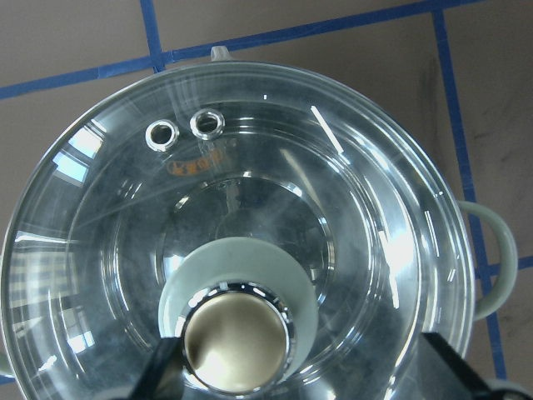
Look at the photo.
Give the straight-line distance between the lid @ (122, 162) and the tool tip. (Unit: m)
0.124 m
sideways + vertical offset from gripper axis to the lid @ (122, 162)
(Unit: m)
left by 0.088 m, then up by 0.075 m
